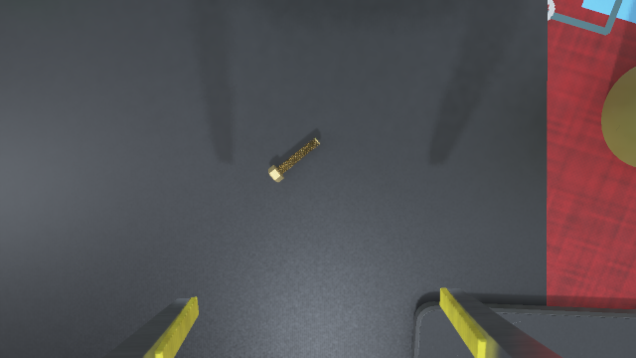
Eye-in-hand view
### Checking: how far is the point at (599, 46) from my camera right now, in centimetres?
18.1 centimetres.

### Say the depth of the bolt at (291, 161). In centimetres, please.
18.8 centimetres.

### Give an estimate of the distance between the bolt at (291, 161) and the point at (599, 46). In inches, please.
6.6 inches.

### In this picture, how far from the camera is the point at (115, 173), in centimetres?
19.8 centimetres.

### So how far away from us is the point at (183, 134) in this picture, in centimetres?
19.4 centimetres.

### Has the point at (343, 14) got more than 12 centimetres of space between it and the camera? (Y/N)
Y.

